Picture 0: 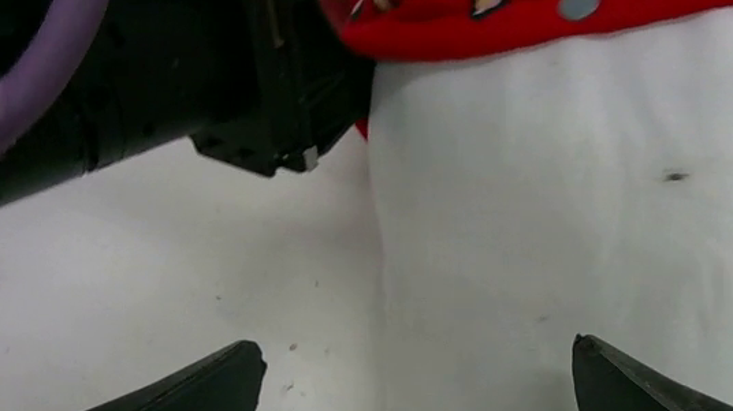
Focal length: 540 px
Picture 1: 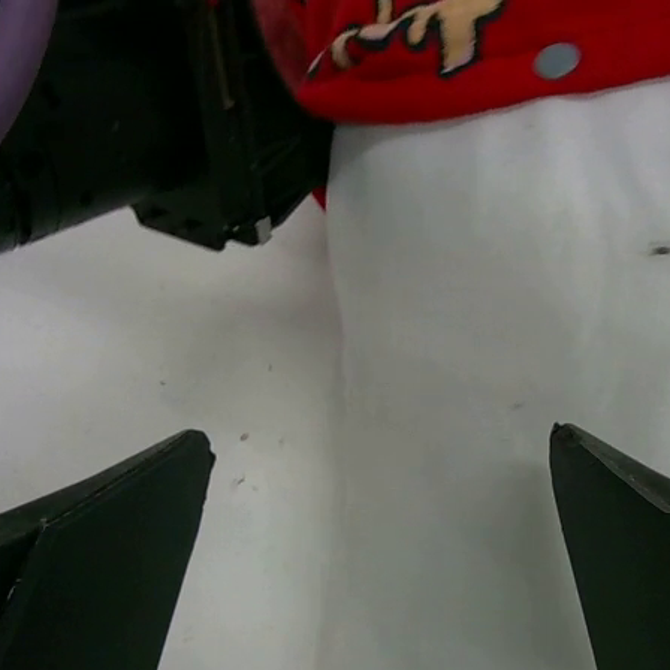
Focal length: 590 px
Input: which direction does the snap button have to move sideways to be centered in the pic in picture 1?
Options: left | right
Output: left
